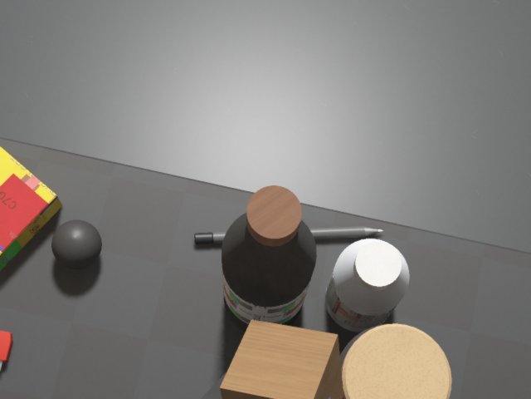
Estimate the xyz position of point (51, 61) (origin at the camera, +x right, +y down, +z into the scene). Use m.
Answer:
(-0.356, -0.229, 1.743)

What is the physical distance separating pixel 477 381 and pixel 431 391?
154 millimetres

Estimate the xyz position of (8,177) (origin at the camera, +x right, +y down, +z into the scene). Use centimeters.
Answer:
(-19.1, -1.6, 78.3)

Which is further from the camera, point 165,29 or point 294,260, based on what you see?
point 165,29

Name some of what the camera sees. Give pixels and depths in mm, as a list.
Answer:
- bottle [267, 260]: 612 mm

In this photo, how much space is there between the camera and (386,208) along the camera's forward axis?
1.685 metres

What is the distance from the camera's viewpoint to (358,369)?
63.8 centimetres

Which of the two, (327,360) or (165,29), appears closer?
(327,360)

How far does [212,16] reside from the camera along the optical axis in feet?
5.821

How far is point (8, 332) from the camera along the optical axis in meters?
0.769

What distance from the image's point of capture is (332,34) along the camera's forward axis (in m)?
1.771

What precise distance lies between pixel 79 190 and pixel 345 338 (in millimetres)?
233

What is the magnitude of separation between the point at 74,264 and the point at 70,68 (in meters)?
1.024

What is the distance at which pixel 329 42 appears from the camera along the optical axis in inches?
69.53

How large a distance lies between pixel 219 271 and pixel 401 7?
1096 millimetres

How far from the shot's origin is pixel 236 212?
0.809 meters

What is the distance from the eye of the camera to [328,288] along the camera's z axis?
76.5cm

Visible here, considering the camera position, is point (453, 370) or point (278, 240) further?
point (453, 370)
